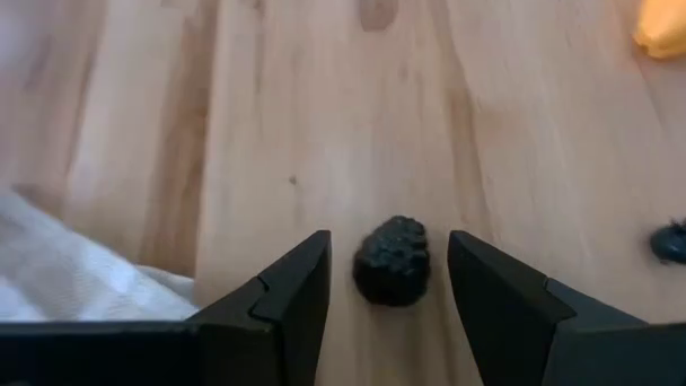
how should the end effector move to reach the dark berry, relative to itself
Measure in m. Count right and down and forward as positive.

[-0.001, +0.001, -0.005]

